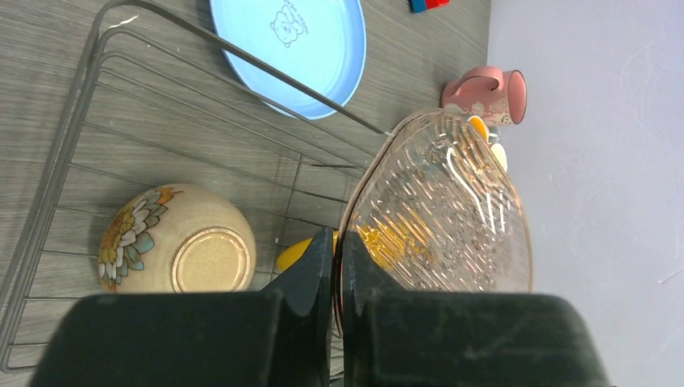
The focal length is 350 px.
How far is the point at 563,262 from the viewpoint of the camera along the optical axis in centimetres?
67.4

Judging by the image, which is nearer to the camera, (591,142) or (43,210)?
(43,210)

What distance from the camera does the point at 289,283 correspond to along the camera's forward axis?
0.086m

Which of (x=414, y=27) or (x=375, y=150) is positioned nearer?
(x=375, y=150)

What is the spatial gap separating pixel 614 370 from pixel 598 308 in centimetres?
10.9

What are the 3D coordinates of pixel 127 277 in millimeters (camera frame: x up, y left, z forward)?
(-54, 138, 222)

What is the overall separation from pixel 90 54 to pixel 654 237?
804 mm

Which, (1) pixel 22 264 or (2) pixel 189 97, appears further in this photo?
(2) pixel 189 97

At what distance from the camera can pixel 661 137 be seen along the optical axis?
22.71 inches

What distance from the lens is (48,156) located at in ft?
0.803

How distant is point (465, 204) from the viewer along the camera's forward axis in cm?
18.9

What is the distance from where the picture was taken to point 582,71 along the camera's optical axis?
0.653 meters

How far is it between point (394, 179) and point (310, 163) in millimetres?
256

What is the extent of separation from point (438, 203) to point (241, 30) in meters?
0.268

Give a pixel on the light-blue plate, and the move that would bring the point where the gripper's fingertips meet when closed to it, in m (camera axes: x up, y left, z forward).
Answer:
(290, 48), offset (0.177, 0.053, 0.230)

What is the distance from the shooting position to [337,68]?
423mm

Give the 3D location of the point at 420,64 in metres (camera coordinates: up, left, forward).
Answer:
(0.212, -0.128, 0.566)

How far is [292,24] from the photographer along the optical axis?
0.379m
